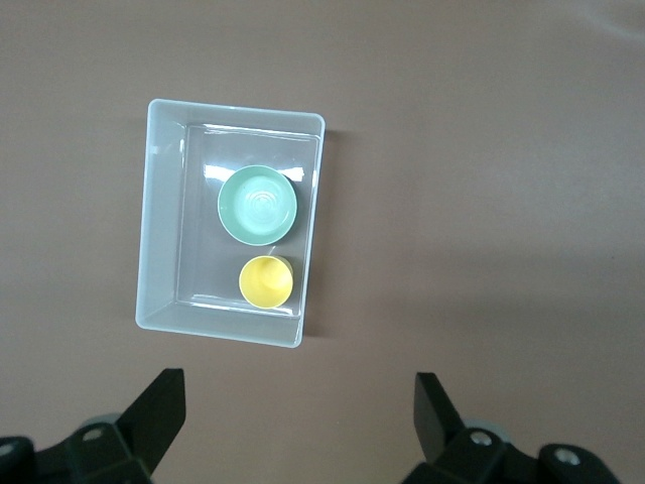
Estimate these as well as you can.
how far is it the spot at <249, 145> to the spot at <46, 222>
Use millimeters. 368mm
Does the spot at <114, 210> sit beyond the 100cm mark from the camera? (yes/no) No
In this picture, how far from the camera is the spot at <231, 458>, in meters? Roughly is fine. 0.67m
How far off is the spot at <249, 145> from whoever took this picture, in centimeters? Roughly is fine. 62cm
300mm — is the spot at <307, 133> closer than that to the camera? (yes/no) No
